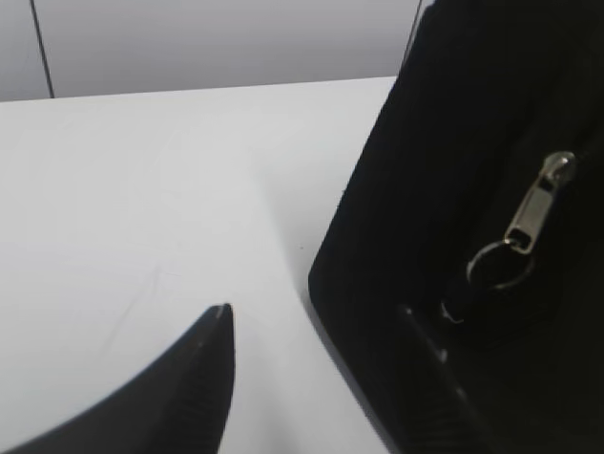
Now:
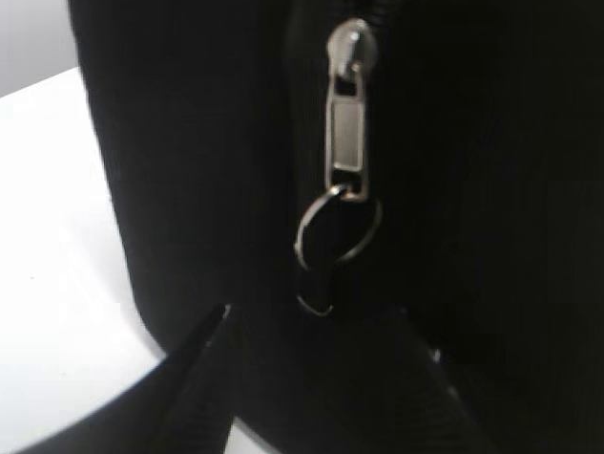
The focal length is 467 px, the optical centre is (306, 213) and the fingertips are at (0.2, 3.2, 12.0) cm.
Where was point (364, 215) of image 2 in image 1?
[519, 264]
